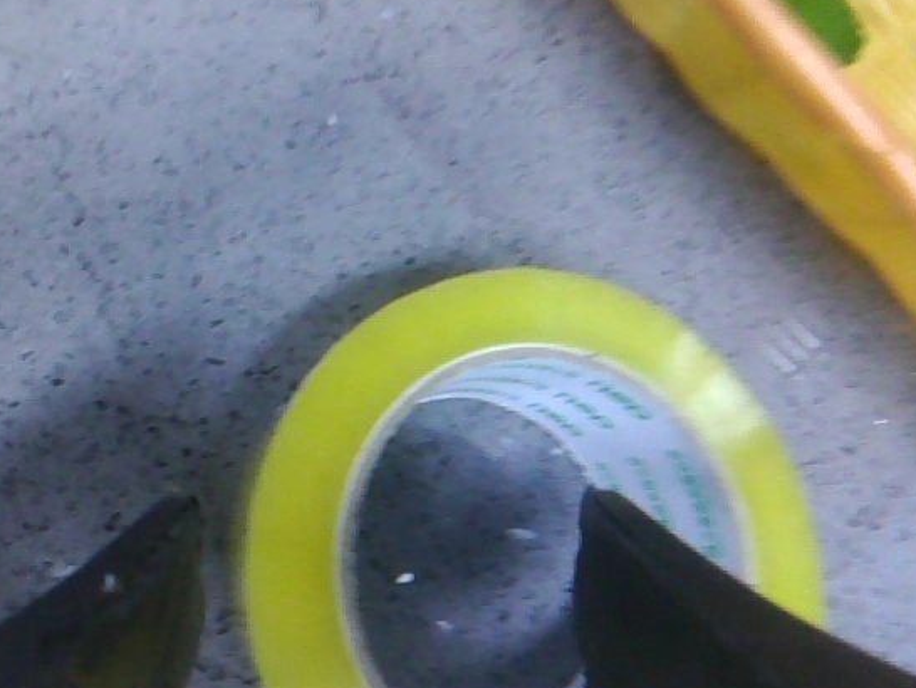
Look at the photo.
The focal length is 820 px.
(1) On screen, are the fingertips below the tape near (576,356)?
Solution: yes
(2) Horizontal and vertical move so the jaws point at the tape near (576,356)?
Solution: 3.7 cm to the right, 1.7 cm up
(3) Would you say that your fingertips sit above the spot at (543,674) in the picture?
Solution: yes
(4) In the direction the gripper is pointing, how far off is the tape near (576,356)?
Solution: 5.0 cm
